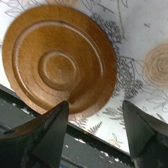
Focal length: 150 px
### Distance from camera to the spot at (77, 42): does it exceed 2.2 in? Reply YES or NO.
YES

### What's the depth to the spot at (150, 83)?
approximately 5.2 in

### How far is the spot at (134, 99) from me, looking through this camera?
approximately 5.7 in

